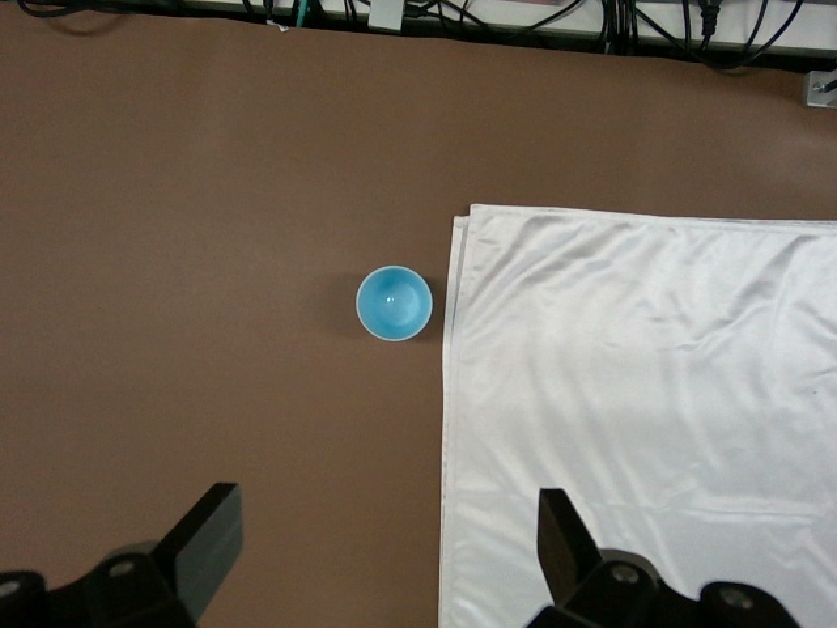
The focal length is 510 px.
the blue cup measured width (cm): 8.2
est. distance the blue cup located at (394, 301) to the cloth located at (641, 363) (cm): 30.1
